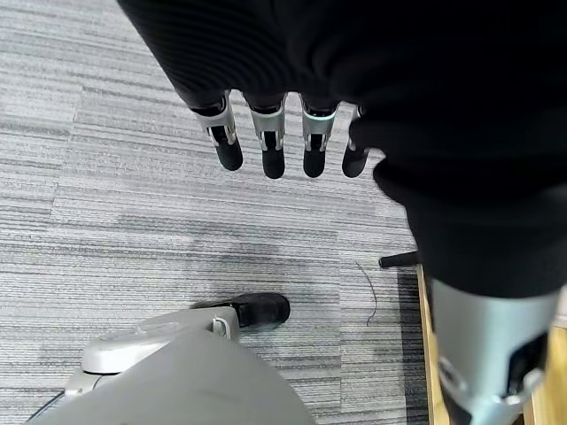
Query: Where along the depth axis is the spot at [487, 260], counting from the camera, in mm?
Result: Roughly 55 mm from the viewpoint.
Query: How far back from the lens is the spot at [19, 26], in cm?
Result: 55.7 cm, roughly.
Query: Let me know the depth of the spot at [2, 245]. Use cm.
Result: About 48.7 cm.
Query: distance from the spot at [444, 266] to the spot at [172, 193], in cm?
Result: Straight line: 57.2 cm.
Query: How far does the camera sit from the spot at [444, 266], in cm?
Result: Around 6.3 cm.
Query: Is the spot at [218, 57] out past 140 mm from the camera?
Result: no
